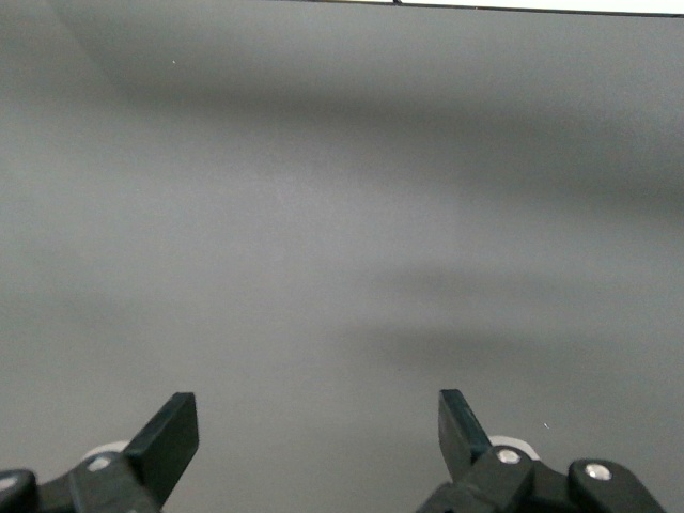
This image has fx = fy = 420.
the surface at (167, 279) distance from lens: 51.8 centimetres
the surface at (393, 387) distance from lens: 51.0 centimetres
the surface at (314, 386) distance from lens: 51.9 centimetres
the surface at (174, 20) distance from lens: 47.1 centimetres
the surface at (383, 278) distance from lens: 49.3 centimetres
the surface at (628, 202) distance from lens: 45.7 centimetres
